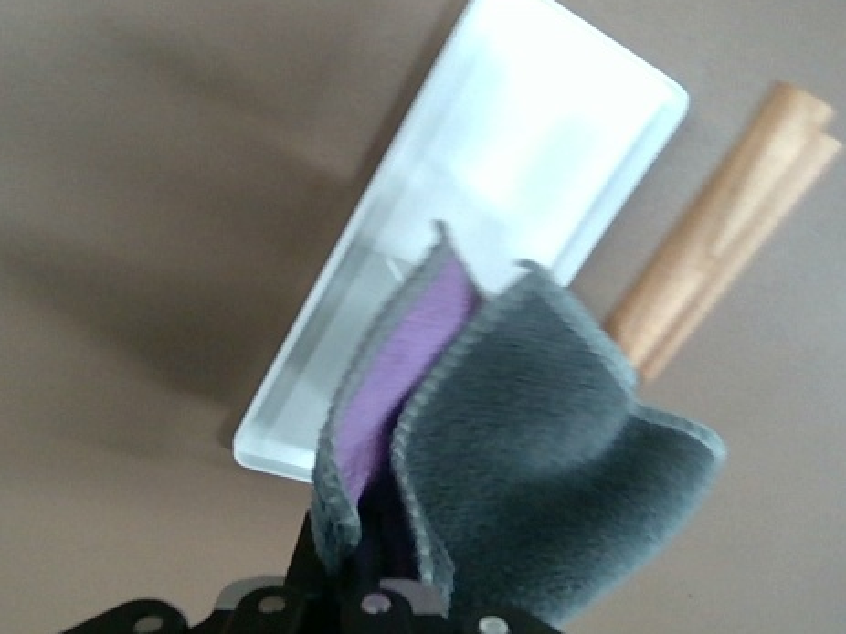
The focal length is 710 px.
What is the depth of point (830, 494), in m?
0.493
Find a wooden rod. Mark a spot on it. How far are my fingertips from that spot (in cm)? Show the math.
Where the fingertips would meet: at (341, 576), depth ≈ 16.4 cm
Wooden rod: at (784, 150), depth ≈ 17.0 cm
Forward = object depth - fingertip depth = 17.0 - 16.4 = 0.6 cm
Right of the fingertips ≈ 10.7 cm
Down from the fingertips ≈ -10.1 cm
Straight-line distance = √(forward² + right² + down²) = √(0.6² + 10.7² + (-10.1)²) = 14.7 cm
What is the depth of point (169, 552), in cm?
36.9
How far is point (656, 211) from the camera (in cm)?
33.5
